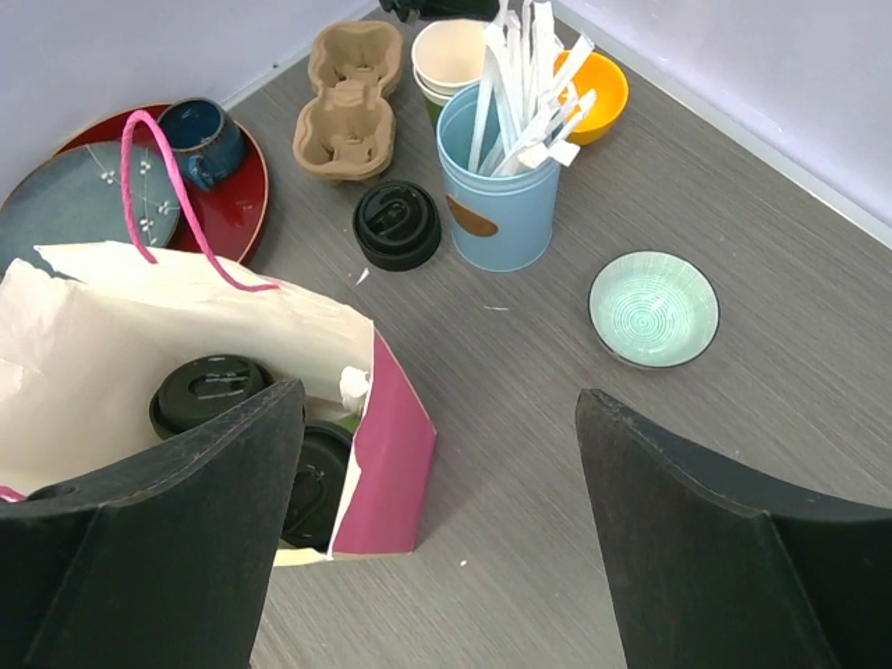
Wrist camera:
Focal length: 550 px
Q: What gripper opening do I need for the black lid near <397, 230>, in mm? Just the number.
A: 85
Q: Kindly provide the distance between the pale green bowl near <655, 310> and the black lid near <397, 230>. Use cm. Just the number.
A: 26.0
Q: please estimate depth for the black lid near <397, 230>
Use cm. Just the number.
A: 54.6
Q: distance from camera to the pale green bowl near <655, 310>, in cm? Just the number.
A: 50.8
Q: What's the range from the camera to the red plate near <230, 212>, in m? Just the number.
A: 0.615
